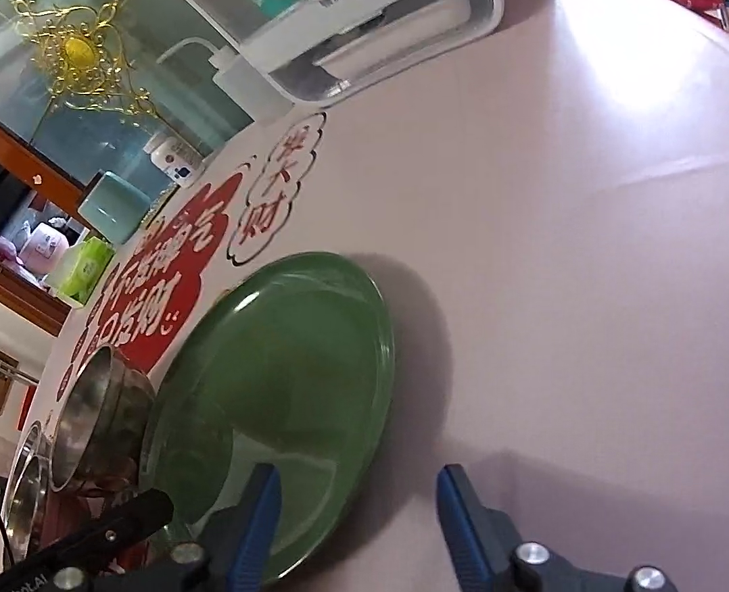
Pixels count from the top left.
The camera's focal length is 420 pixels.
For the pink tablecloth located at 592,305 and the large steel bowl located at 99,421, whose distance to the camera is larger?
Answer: The large steel bowl
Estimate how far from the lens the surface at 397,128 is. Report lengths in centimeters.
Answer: Around 29.7 cm
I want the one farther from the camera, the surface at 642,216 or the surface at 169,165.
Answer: The surface at 169,165
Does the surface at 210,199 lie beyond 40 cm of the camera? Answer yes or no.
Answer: Yes
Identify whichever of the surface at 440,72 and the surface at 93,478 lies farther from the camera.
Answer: The surface at 440,72
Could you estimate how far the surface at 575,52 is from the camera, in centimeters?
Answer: Around 23.6 cm
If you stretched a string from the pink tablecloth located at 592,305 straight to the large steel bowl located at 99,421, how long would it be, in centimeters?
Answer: Around 25.0 cm
